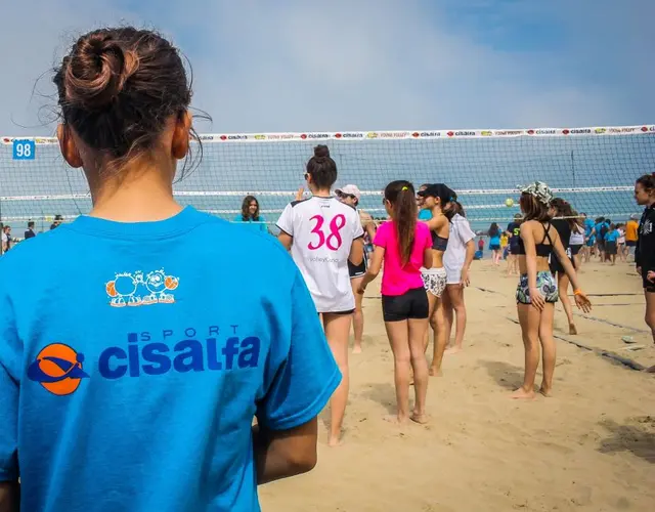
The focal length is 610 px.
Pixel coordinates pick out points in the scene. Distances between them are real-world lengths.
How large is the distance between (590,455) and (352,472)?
168 centimetres

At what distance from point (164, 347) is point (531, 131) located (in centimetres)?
861

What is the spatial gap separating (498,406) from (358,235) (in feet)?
6.97

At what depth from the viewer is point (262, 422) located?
1223 mm

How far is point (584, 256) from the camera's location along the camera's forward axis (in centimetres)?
2539

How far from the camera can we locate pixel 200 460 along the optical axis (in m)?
1.05

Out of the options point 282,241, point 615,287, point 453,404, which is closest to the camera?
point 282,241

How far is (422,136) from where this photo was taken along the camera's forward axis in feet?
28.6

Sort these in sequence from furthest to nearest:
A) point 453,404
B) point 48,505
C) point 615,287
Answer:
1. point 615,287
2. point 453,404
3. point 48,505

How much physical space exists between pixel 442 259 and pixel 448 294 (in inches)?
26.3

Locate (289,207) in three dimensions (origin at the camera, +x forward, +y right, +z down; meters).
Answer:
(4.40, -0.28, -0.35)

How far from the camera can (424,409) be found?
501cm

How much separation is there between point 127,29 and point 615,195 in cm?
1442

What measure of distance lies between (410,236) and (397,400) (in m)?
1.35

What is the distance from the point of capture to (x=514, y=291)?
14055 millimetres

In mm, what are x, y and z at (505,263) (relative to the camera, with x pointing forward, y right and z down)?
(25531, 7403, 320)

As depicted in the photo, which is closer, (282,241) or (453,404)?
(282,241)

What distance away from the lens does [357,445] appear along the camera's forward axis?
4.47 meters

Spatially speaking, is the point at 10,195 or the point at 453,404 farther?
the point at 10,195

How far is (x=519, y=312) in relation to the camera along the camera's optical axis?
217 inches

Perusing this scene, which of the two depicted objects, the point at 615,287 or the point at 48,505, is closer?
the point at 48,505

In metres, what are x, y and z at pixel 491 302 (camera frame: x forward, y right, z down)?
(12.01, 3.22, 0.91)

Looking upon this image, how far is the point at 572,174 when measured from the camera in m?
11.1
